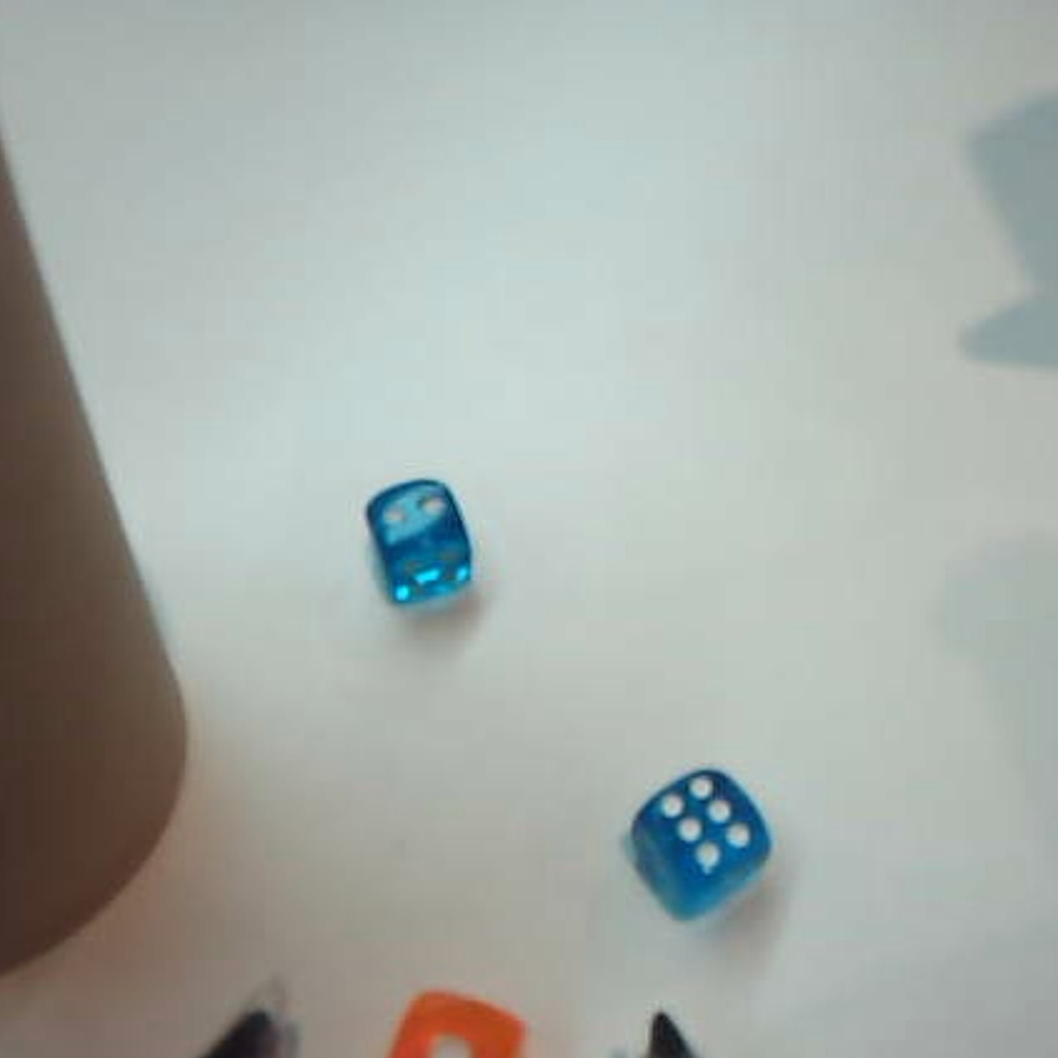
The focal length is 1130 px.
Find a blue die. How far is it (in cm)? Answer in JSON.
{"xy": [704, 844], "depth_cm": 12.0}
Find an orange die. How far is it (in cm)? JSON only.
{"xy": [458, 1044], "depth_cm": 11.3}
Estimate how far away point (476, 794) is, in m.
0.136
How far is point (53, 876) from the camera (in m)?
0.115
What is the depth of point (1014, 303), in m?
0.183
